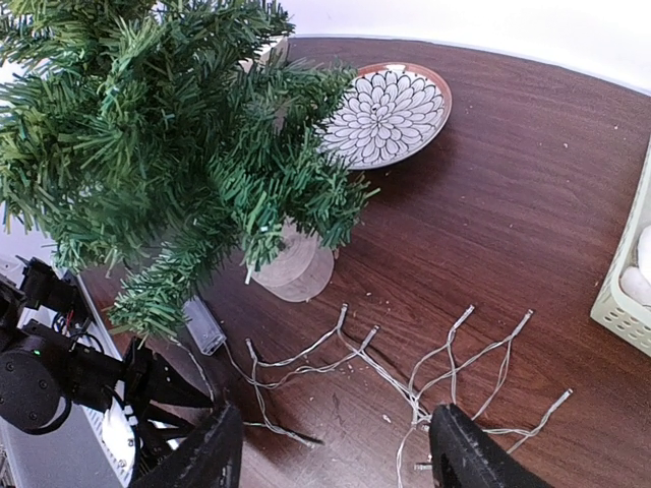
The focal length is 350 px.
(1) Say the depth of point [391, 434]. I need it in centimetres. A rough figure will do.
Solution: 27 cm
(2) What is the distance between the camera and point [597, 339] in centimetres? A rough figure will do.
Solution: 23 cm
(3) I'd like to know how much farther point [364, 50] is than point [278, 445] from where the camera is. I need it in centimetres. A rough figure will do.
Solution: 27 cm
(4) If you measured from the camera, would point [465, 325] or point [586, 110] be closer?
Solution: point [465, 325]
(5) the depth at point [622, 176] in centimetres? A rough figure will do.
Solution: 29 cm
